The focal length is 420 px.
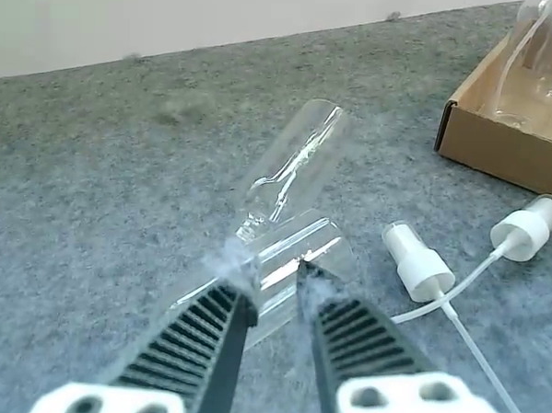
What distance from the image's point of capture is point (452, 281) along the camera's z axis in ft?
0.684

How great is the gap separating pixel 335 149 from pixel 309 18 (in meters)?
0.197

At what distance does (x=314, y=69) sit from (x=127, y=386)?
0.346 metres

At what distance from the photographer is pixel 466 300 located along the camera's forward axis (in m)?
0.213

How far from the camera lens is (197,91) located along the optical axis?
0.366m

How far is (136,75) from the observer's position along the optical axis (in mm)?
390

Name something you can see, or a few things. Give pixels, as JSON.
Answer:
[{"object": "uncapped bottle", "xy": [319, 247]}]

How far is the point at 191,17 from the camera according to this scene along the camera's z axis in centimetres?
40.2

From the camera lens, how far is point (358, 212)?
0.258 m

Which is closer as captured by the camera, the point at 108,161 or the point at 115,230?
the point at 115,230

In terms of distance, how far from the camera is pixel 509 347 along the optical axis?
195mm

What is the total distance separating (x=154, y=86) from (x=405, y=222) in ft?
0.835

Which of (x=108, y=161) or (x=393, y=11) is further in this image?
(x=393, y=11)

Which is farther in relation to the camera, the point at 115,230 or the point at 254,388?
the point at 115,230

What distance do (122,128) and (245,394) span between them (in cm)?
23.6

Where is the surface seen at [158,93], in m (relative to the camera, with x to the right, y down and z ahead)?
(-0.104, -0.100, 0.368)

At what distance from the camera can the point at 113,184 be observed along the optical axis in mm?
289

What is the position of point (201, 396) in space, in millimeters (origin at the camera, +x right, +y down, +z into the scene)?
(-14, 36, 79)
